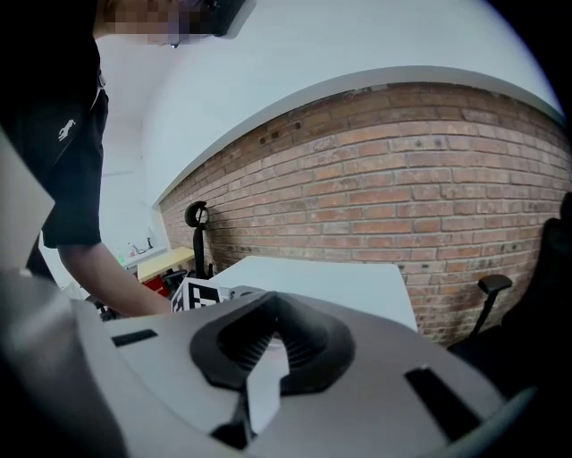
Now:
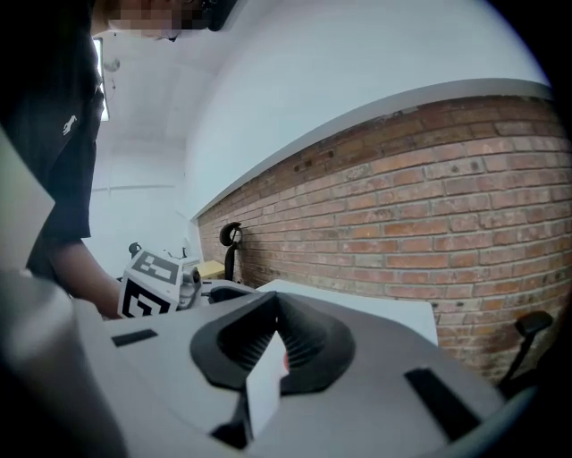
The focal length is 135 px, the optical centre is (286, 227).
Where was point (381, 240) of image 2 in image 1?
[347, 208]
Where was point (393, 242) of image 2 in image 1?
[358, 210]
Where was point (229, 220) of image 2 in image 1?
[193, 200]
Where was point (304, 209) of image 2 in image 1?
[271, 182]
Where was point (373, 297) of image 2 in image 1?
[342, 262]
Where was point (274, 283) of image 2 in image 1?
[246, 260]
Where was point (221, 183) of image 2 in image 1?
[182, 161]
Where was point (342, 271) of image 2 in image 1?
[312, 240]
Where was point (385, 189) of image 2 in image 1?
[351, 159]
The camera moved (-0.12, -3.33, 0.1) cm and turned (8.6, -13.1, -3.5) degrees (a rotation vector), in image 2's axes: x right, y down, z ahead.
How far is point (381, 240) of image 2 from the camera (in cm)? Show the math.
Match in image 1: (347, 208)
Lens distortion: too large to triangulate
Depth by eye ≈ 43.5 cm
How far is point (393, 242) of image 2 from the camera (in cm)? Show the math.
Match in image 1: (358, 210)
Lens distortion: too large to triangulate
Depth by eye ≈ 40.5 cm
